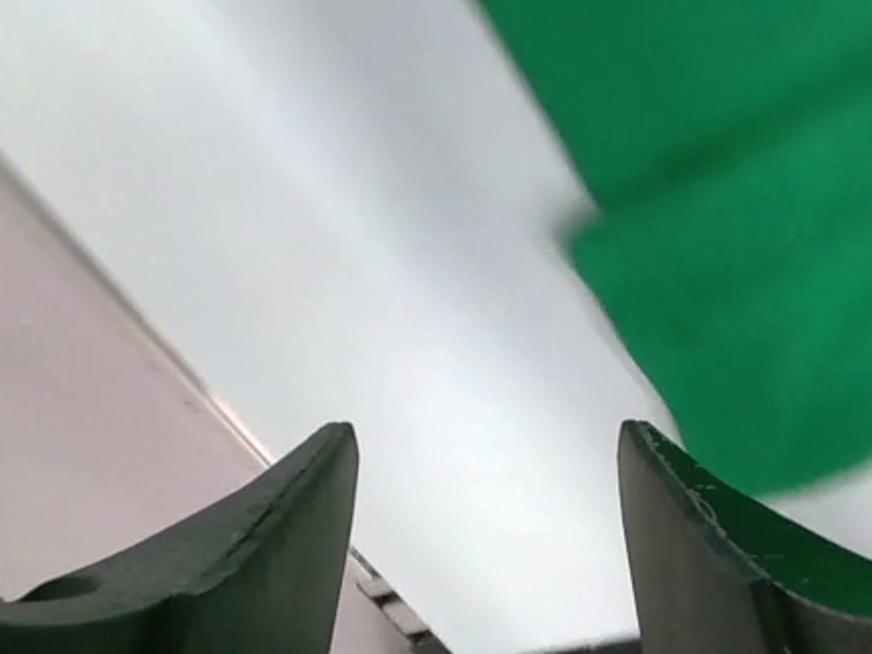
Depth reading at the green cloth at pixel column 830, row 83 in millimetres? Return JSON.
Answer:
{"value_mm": 192}
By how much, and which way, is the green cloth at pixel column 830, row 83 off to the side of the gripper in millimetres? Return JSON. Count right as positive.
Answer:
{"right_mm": 85}
